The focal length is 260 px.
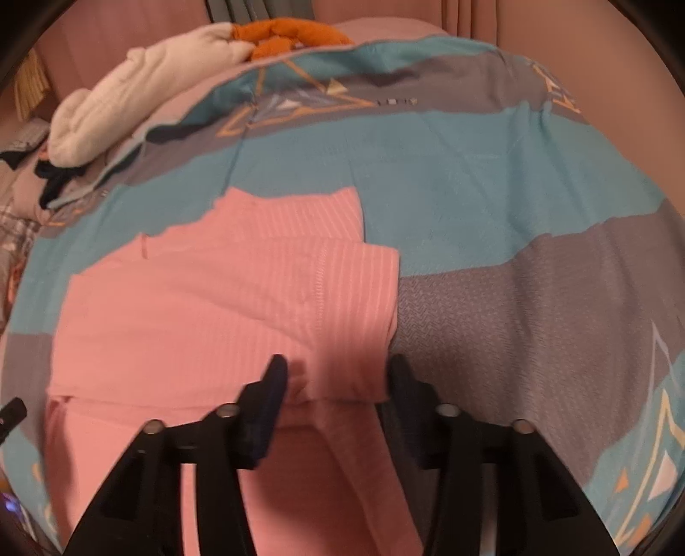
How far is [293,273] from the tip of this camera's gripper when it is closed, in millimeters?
62

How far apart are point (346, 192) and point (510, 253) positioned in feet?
0.416

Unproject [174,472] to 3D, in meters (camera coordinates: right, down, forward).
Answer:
(-0.052, 0.056, 0.055)

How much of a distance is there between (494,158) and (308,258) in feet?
0.711

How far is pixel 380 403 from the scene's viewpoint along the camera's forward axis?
12.2 cm

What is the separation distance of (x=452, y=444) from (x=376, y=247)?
0.117 m

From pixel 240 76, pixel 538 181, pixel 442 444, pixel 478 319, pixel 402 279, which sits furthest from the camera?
pixel 240 76

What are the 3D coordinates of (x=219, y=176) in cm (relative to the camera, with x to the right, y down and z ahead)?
(-13.8, -13.2, 25.3)

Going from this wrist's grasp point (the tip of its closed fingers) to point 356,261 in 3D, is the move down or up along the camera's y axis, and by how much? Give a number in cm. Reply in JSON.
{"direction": "up", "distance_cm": 5.5}

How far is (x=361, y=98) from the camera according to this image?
0.321 m

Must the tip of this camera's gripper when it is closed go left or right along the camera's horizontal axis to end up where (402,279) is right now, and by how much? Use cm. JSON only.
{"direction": "right", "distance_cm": 3.6}

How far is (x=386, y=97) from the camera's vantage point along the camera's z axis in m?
0.313

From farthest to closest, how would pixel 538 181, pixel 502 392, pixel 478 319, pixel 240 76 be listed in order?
1. pixel 240 76
2. pixel 538 181
3. pixel 478 319
4. pixel 502 392

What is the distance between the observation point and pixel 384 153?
8.99 inches

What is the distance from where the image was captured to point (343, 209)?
17.9 centimetres

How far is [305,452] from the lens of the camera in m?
0.113

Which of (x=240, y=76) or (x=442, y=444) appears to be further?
(x=240, y=76)

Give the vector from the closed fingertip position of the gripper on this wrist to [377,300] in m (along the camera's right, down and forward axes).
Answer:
(0.018, -0.033, 0.009)

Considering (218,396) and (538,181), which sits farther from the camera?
(538,181)

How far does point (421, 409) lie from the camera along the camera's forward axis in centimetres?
7.8

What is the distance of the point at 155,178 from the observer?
0.294 meters

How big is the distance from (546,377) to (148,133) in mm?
626

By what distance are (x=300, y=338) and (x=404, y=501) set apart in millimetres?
100

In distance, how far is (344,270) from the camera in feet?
0.491

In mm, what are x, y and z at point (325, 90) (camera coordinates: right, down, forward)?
(-28, -342, 347)

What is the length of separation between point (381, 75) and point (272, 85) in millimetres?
183
